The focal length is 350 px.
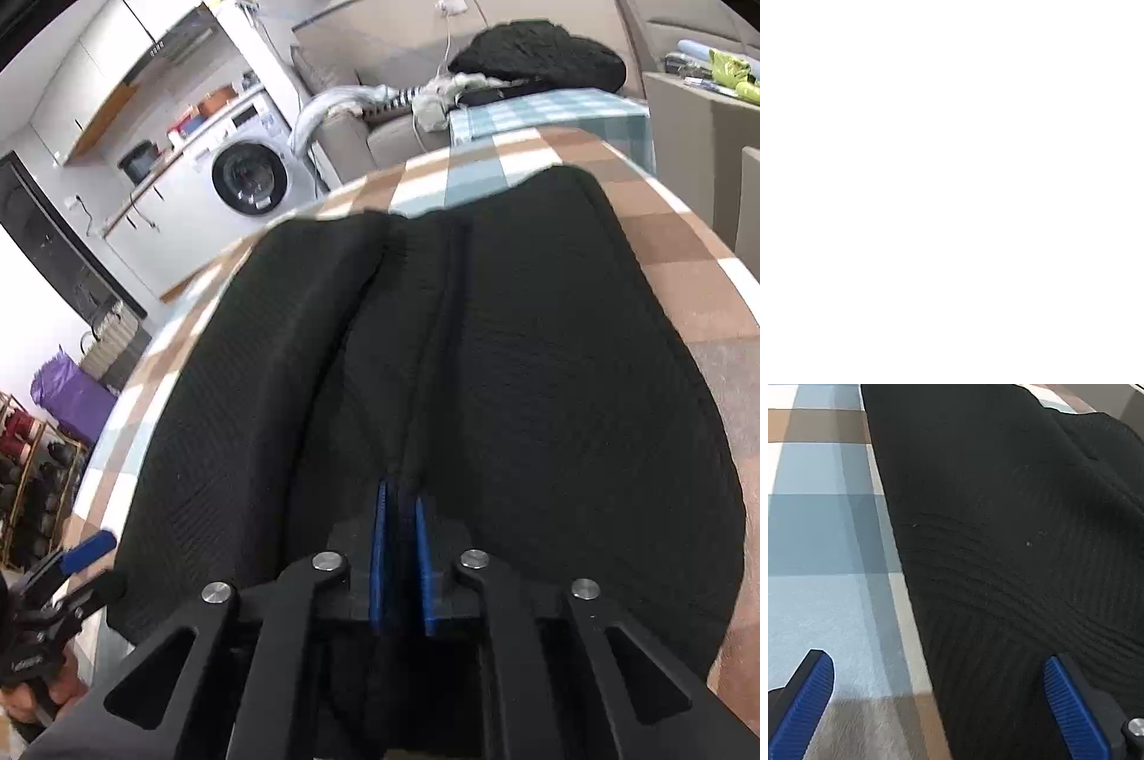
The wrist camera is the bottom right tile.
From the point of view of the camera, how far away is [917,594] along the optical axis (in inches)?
6.23

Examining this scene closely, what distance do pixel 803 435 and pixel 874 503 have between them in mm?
107

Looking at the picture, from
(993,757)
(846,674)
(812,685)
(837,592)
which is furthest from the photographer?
(837,592)

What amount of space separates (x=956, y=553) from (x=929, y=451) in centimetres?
8.3

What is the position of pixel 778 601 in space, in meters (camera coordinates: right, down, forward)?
(-0.087, 0.015, 0.158)

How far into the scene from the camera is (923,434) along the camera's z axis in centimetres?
22.2

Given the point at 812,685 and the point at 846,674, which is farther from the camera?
the point at 846,674

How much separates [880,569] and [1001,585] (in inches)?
2.85

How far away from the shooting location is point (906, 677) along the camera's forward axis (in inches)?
6.09

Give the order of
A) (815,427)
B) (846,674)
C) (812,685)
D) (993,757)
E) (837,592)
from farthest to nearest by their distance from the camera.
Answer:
(815,427) → (837,592) → (846,674) → (993,757) → (812,685)

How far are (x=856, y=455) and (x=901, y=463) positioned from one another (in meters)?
0.075

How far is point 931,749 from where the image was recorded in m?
0.135

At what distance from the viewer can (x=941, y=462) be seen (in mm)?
204

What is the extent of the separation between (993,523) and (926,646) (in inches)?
2.84

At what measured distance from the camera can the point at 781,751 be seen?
6.7 cm

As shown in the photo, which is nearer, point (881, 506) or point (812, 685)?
point (812, 685)

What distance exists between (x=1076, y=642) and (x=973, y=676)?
5.0 cm

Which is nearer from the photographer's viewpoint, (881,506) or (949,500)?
(949,500)

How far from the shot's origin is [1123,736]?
7.1cm

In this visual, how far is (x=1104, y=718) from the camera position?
0.077m

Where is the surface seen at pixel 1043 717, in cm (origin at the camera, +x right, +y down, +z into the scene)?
(3.4, 5.6, 12.5)

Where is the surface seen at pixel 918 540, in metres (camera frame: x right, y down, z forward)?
(-0.018, -0.015, 0.170)

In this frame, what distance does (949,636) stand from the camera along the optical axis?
143mm
